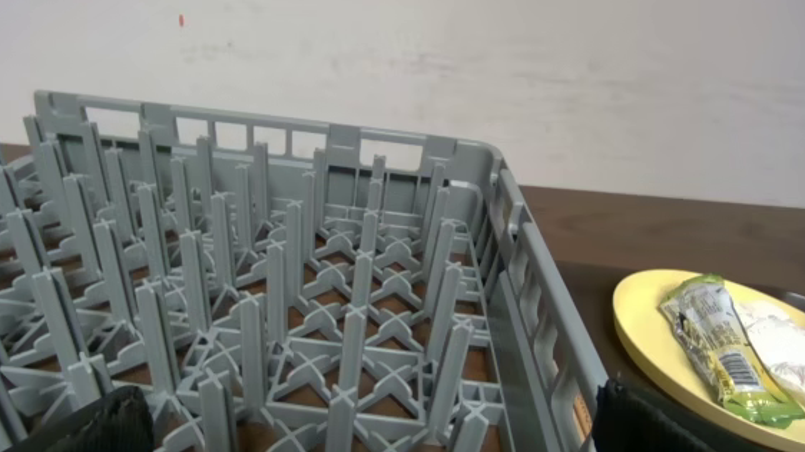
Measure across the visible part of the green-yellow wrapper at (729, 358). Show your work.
True size ≈ 12.5 cm
Opposite edges: (683, 282), (770, 425)
Apparent size = sqrt((770 - 683)^2 + (425 - 282)^2) = 167 px
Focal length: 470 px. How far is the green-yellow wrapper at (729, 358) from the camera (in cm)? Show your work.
Depth = focal length * true size / apparent size = 470 * 12.5 / 167 = 35.2 cm
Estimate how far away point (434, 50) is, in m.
0.537
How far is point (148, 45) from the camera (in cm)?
52.9
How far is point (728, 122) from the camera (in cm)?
58.4
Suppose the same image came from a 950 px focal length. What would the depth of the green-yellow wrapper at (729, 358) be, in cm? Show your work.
Depth = focal length * true size / apparent size = 950 * 12.5 / 167 = 71.1 cm
